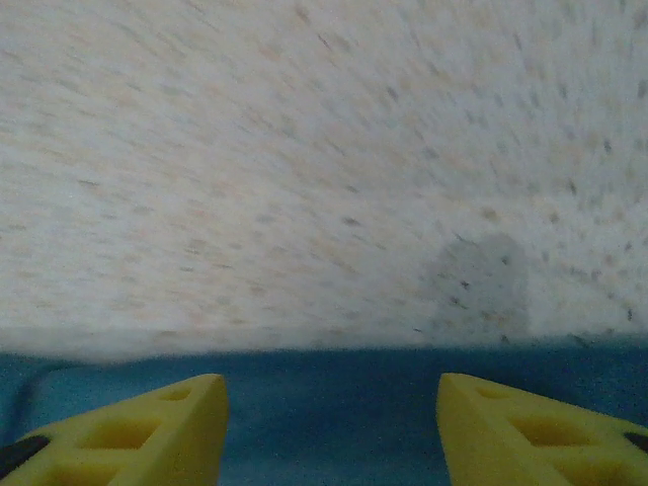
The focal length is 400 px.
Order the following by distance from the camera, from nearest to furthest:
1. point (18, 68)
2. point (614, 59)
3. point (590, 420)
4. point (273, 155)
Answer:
1. point (590, 420)
2. point (614, 59)
3. point (273, 155)
4. point (18, 68)

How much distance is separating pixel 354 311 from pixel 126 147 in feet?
0.36

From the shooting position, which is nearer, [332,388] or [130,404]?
[130,404]

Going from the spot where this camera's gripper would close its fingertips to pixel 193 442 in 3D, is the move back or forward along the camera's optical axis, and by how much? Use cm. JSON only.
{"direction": "back", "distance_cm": 2.0}

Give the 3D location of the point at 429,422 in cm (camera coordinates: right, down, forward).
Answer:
(2.9, 4.9, 11.0)

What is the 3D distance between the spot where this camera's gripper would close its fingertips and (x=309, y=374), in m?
0.03

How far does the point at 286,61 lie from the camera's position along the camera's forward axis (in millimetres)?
132

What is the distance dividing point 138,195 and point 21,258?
67 millimetres

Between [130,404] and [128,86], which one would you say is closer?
[130,404]

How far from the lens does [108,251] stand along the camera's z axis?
0.15 meters

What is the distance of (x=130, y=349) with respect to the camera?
146mm

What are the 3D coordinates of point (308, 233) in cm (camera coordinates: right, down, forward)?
(-0.5, -0.4, 12.6)

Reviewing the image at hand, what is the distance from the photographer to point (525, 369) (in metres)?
0.10

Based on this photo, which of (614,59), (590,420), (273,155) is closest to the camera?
(590,420)

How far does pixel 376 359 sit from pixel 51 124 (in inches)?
6.52

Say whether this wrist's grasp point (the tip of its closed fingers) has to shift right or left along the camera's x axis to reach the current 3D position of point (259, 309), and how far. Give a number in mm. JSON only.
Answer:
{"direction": "left", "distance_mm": 23}

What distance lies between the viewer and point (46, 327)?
0.527ft

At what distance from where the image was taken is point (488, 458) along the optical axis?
0.215 ft

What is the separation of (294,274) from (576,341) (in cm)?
8.0

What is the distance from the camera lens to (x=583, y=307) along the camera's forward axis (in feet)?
0.33

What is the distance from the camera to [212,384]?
0.277ft

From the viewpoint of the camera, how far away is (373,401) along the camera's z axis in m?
0.12

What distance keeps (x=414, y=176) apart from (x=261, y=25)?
0.08m

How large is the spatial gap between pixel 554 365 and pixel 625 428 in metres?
0.04

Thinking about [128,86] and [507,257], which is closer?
[507,257]

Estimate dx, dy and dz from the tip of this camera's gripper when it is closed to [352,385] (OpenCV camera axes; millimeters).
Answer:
(7, 6, 25)

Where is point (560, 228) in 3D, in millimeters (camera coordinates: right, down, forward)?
(61, -5, 103)
